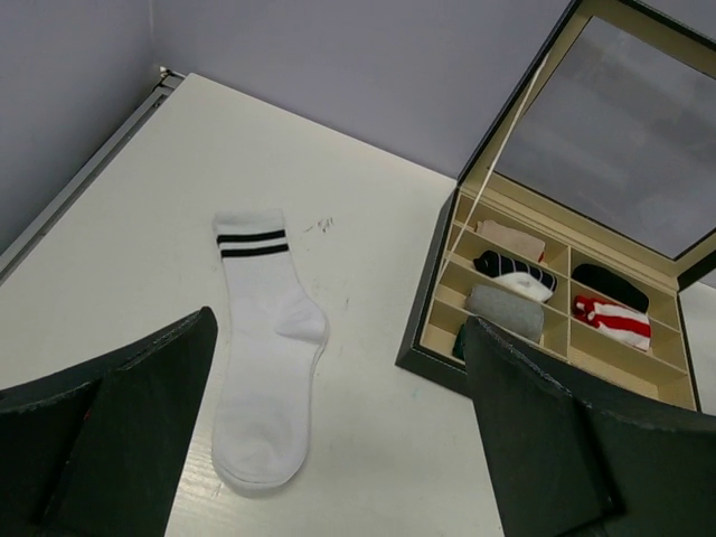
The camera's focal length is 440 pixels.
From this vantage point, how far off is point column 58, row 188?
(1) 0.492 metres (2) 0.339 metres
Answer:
(1) 0.492 metres
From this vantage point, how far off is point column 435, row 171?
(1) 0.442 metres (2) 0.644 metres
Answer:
(2) 0.644 metres
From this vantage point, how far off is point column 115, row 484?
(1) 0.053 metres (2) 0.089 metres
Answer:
(2) 0.089 metres
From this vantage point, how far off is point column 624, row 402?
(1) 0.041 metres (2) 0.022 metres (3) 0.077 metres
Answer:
(3) 0.077 metres
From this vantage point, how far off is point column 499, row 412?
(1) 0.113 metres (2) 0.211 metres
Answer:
(1) 0.113 metres
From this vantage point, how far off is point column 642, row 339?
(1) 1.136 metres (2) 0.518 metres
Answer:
(2) 0.518 metres
